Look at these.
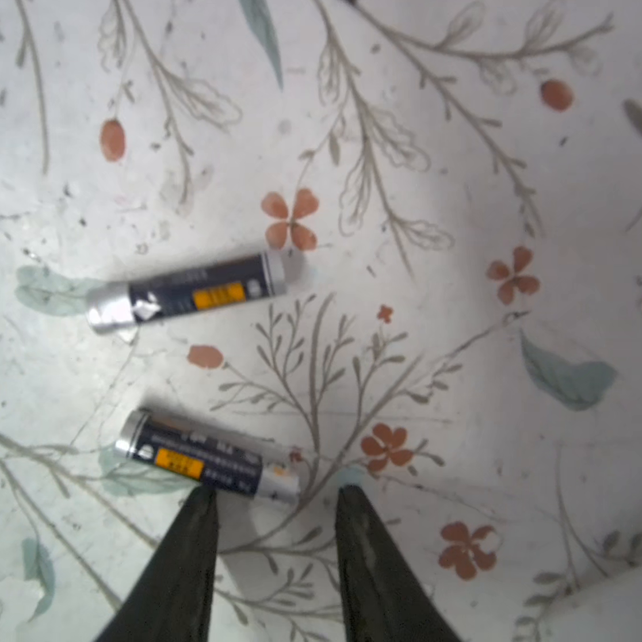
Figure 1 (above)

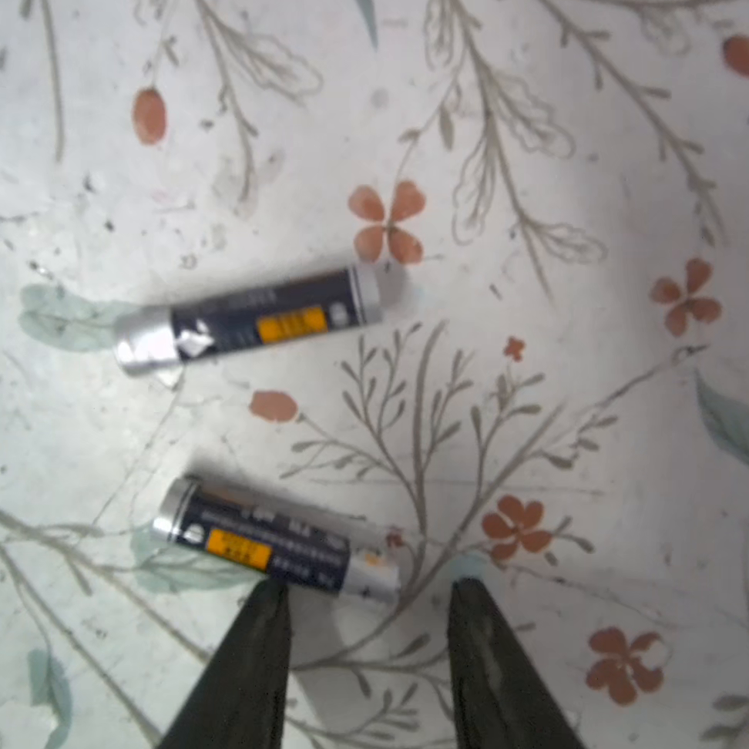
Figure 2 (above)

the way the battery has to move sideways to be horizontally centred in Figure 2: right.
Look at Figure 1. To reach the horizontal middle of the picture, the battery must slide right.
